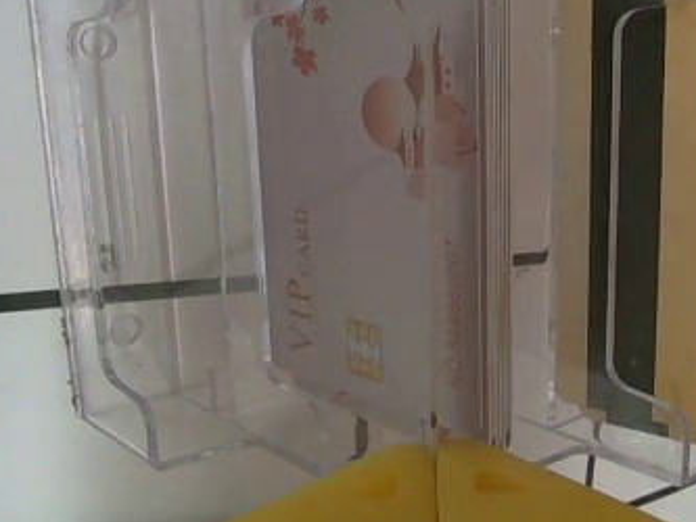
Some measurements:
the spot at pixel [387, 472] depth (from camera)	8.4 centimetres
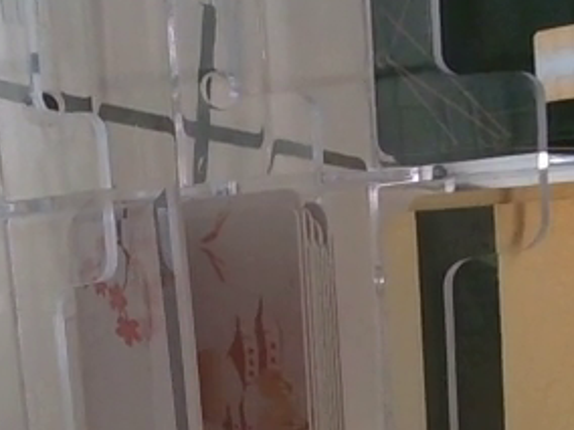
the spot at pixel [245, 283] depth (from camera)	12.2 centimetres
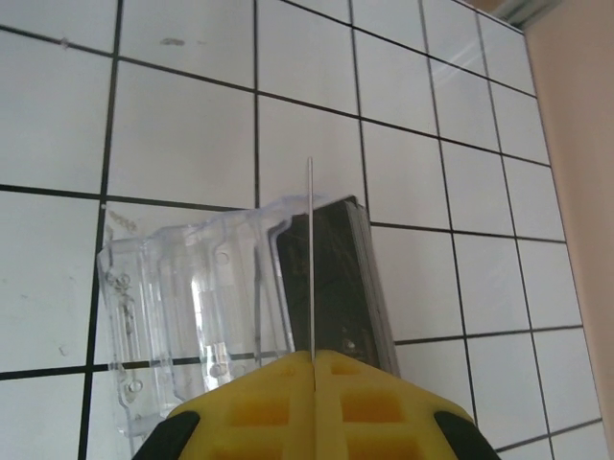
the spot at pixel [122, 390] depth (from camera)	21.1 centimetres
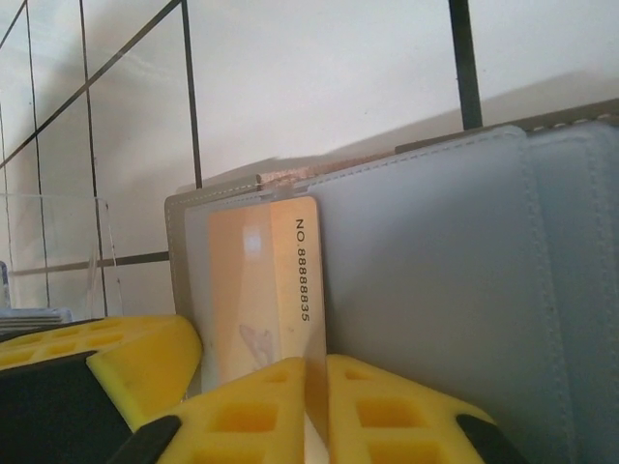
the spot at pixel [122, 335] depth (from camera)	12.2 centimetres
